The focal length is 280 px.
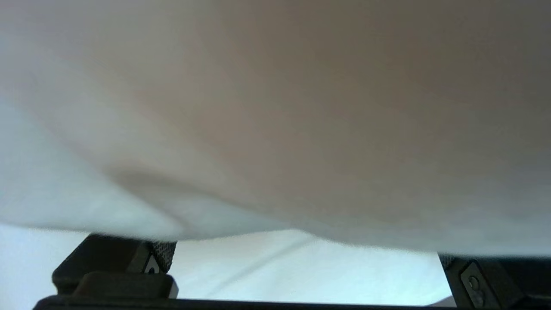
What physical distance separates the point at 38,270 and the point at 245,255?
0.11m

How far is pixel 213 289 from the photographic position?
161 millimetres

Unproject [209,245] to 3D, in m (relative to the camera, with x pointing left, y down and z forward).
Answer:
(0.038, 0.051, 0.163)

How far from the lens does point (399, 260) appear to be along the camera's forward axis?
188 millimetres

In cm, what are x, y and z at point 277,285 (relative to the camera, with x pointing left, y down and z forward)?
(-0.1, 7.7, 16.9)

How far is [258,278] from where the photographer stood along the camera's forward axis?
167 mm

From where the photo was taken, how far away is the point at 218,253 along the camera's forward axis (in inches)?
6.42

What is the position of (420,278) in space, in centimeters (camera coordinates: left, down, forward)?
(-10.3, 8.5, 19.7)

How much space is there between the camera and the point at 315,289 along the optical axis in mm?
175

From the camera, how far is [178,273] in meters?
0.16

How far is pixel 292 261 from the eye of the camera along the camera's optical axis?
171 millimetres

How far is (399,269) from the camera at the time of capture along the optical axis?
18.9cm

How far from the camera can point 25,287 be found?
0.15m
